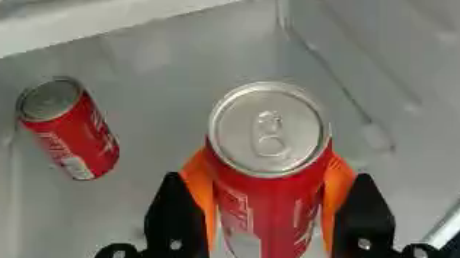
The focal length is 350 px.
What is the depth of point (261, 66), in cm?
49.8
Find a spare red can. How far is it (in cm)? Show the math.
Location: (70, 131)
Endpoints: (35, 86), (108, 170)
Size in the image = sqrt((108 - 35)^2 + (170 - 86)^2) = 111 px
True size: about 10.5 cm
Distance from the camera = focal length * true size / size in the image = 350 * 10.5 / 111 = 33.1 cm
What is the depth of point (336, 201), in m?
0.147
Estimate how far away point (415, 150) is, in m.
0.357
